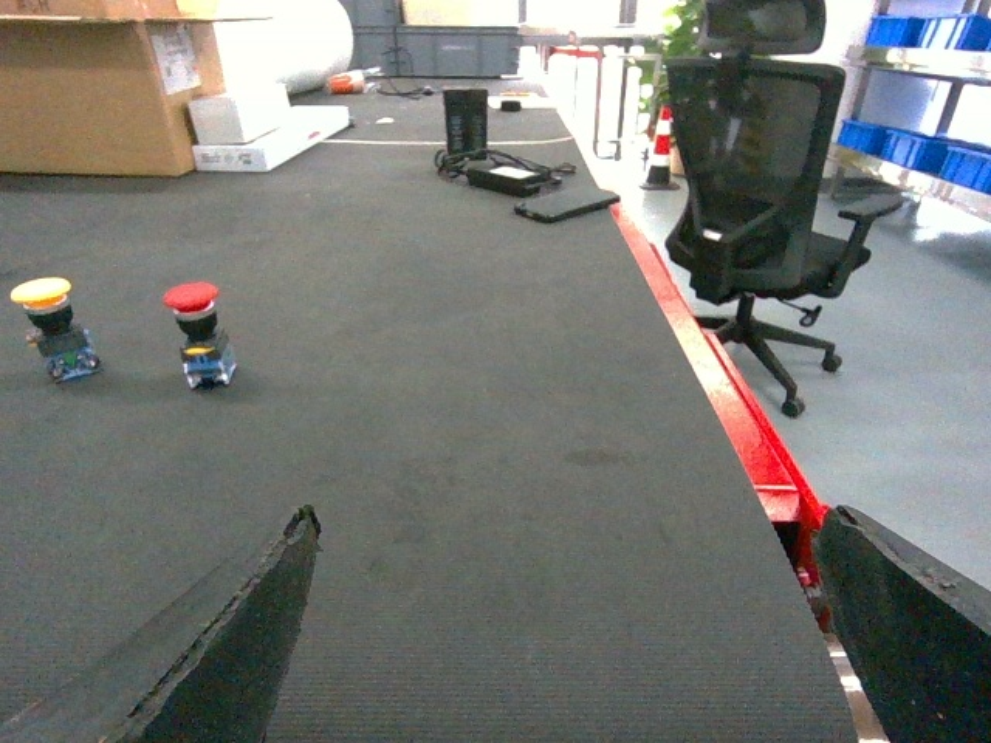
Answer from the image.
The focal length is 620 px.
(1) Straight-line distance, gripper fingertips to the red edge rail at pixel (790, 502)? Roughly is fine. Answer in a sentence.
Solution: The Euclidean distance from the gripper fingertips to the red edge rail at pixel (790, 502) is 36 cm.
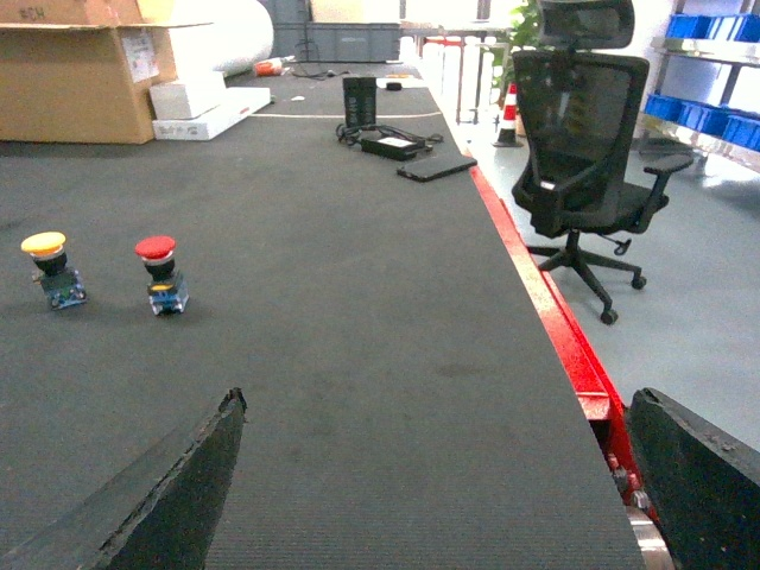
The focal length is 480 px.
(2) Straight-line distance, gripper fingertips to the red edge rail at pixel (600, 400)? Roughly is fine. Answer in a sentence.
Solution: The Euclidean distance from the gripper fingertips to the red edge rail at pixel (600, 400) is 37 cm.
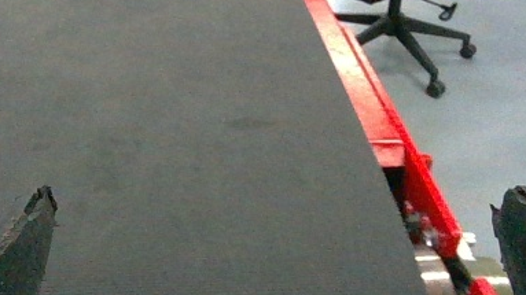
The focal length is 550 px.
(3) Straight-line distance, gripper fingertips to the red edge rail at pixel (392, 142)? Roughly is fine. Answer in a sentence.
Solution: The Euclidean distance from the gripper fingertips to the red edge rail at pixel (392, 142) is 40 cm.
